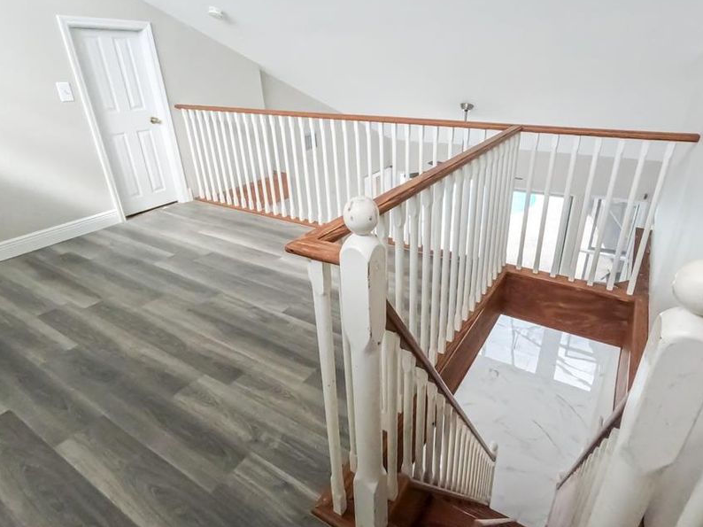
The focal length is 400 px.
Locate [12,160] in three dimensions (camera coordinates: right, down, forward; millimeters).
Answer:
(-2554, -785, 3227)

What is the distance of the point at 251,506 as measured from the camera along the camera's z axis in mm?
1434

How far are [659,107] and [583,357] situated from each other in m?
2.86

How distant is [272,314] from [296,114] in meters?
1.75

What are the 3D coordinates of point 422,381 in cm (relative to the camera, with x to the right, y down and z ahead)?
(25, 40, 139)

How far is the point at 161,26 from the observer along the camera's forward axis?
3915mm

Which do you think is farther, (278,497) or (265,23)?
(265,23)

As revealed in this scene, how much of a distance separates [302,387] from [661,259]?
7.10 feet

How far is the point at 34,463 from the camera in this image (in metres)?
1.63

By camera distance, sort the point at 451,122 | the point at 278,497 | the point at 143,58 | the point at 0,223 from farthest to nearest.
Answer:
1. the point at 143,58
2. the point at 0,223
3. the point at 451,122
4. the point at 278,497

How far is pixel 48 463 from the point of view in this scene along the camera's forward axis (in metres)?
1.62

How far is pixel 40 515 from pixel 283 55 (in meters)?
4.25

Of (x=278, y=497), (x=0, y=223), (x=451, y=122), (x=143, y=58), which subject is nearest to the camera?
(x=278, y=497)

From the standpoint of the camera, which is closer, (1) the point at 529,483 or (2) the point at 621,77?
(2) the point at 621,77

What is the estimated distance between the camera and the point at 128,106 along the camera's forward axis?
12.7 feet

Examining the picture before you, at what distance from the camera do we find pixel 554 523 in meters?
2.08

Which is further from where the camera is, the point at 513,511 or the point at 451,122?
the point at 513,511

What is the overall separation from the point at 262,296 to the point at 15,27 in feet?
8.94

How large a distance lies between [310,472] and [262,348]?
0.77 m

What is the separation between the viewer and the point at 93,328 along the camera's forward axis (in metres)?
2.39

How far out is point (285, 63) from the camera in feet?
15.0

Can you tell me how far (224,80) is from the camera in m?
4.60

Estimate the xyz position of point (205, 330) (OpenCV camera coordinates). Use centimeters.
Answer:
(-80, 37, 232)
